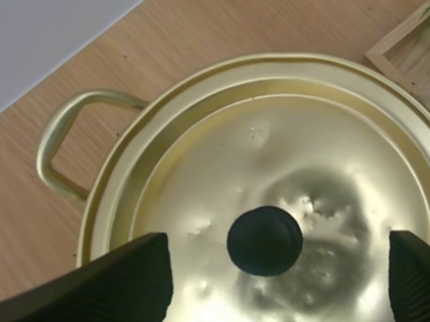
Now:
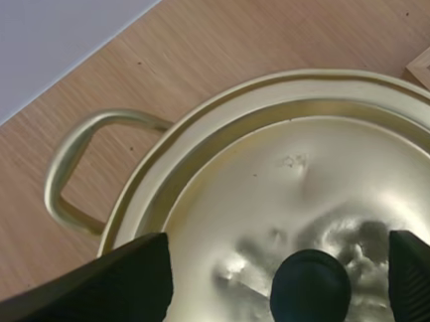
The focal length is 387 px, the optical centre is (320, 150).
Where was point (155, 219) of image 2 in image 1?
[134, 186]
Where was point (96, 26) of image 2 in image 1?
[85, 23]
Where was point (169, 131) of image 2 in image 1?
[146, 109]
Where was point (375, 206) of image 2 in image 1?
[327, 170]
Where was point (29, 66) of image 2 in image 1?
[22, 60]
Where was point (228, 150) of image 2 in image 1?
[199, 125]
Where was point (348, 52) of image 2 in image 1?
[315, 43]
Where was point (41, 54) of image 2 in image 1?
[33, 49]
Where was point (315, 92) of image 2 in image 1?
[274, 73]
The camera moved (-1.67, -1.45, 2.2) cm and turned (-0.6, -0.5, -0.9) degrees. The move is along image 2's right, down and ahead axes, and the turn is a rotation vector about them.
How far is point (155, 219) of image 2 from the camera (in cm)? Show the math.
In image 1: (134, 186)
Lens distortion: small
Corrected for the turn = (134, 186) rotated by (0.6, 0.5, 0.9) degrees = (138, 179)
Shift in y = 179 - 219 = -40 px
Pixels from centre = 179 - 150 = 29 px
Depth = (focal length × move down - pixels from centre × move ahead) / shift = (387 × (-1.45) - 29 × 2.2) / (-40) = (-561.15 - 63.8) / (-40) = -624.95 / (-40) = 15.6 cm
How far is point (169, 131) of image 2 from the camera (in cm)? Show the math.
In image 1: (146, 109)
Lens distortion: small
Corrected for the turn = (146, 109) rotated by (0.6, 0.5, 0.9) degrees = (151, 102)
Shift in y = 102 - 131 = -29 px
Pixels from centre = 102 - 150 = -48 px
Depth = (focal length × move down - pixels from centre × move ahead) / shift = (387 × (-1.45) - (-48) × 2.2) / (-29) = (-561.15 - (-105.6)) / (-29) = -455.55 / (-29) = 15.7 cm
